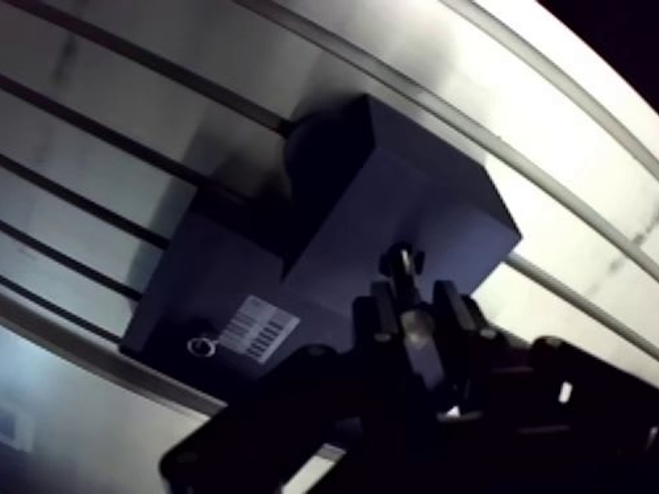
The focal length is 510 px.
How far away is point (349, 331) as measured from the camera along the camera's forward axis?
0.32 m

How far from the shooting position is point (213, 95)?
24.6cm

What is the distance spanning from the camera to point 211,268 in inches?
11.42

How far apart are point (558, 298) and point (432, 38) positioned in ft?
0.61

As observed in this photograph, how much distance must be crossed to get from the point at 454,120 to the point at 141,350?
232 mm

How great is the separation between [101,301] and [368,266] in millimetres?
205

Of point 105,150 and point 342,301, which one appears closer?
point 342,301

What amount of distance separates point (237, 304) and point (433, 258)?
0.14 metres

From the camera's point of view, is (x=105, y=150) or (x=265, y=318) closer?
(x=105, y=150)

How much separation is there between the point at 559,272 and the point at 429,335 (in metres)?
0.17

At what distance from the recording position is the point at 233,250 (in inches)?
9.93

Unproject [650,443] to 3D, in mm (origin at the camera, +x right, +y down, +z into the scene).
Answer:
(76, 46, 95)

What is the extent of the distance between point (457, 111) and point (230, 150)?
4.65 inches

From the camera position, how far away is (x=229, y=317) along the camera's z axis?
310 mm

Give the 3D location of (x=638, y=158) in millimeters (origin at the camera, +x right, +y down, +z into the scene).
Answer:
(183, -53, 255)

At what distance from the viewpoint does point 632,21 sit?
21.9cm

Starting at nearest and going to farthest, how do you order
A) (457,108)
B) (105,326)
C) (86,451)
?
(457,108), (105,326), (86,451)

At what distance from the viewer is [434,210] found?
19.4cm

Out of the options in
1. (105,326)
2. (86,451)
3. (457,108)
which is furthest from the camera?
(86,451)

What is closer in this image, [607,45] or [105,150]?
[607,45]

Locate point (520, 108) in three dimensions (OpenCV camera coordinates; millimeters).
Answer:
(97, -71, 238)

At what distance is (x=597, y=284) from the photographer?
298 millimetres

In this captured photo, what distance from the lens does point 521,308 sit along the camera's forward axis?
0.31 m
